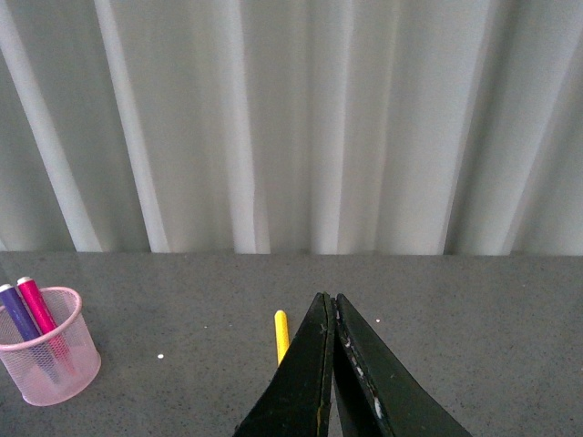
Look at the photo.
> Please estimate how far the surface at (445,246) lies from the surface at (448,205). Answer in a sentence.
The distance separating the surface at (445,246) and the surface at (448,205) is roughly 12.2cm.
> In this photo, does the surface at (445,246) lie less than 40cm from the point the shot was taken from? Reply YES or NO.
NO
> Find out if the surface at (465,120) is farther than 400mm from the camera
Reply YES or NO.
YES
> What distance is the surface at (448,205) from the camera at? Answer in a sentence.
Seen from the camera, the surface at (448,205) lies at a depth of 58.9cm.
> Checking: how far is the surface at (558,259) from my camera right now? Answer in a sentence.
From the lens, the surface at (558,259) is about 61.5cm away.
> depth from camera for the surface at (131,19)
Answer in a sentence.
The surface at (131,19) is at a depth of 46.7cm.
